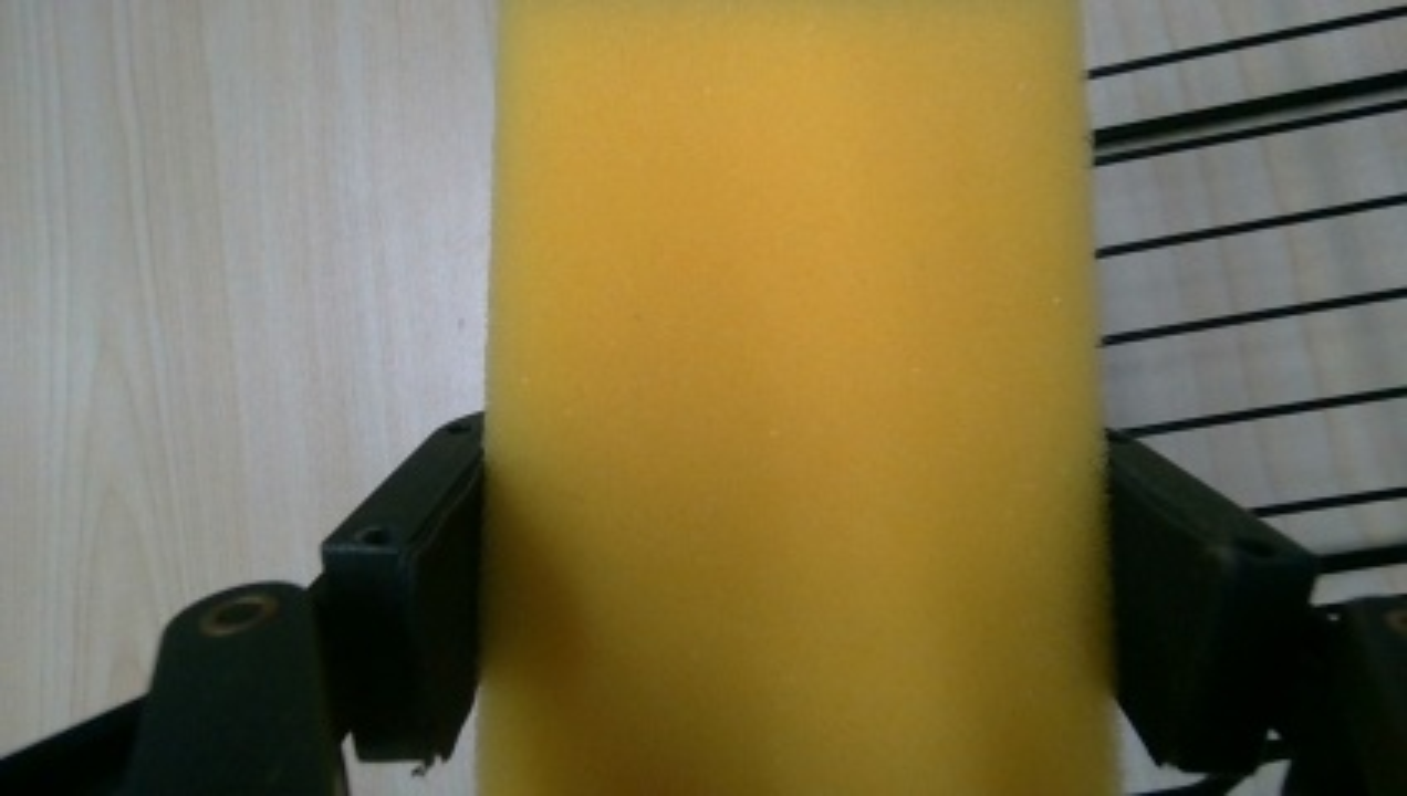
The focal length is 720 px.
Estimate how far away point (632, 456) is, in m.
0.074
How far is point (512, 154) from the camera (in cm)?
8.1
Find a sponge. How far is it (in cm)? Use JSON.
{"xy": [794, 399], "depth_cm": 7.3}
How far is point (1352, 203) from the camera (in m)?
0.166
